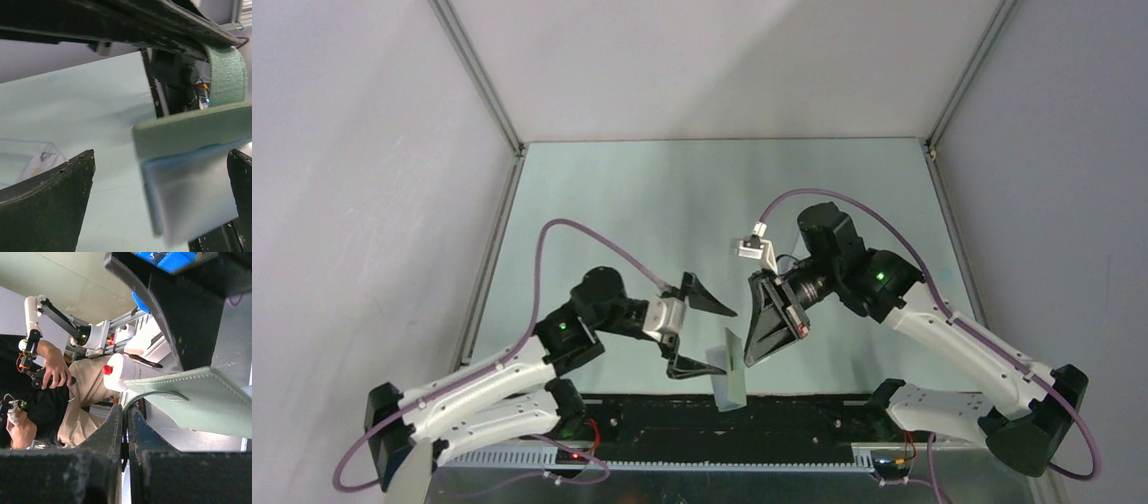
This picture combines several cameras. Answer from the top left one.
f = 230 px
For this image, determine the depth of the holder seen at (222, 123). Round it.

Roughly 12 centimeters.

What's the front-to-back distance from the spot at pixel (211, 198) to the spot at pixel (196, 99), relative to the camera? Round it.

by 32 centimeters

Depth check: is the spot at pixel (197, 78) in front of the card seen at (196, 204) from the camera's point of view? Answer yes or no.

No.

Which one is farther, camera-wise: the spot at pixel (96, 39) or the spot at pixel (218, 186)?

It's the spot at pixel (218, 186).

Which is nearer to us in this shot, the spot at pixel (70, 239) or the spot at pixel (0, 76)?

The spot at pixel (70, 239) is nearer.

Between the holder seen at (222, 123) and the card seen at (196, 204), what's the distance? Round it.

The distance is about 8 centimeters.

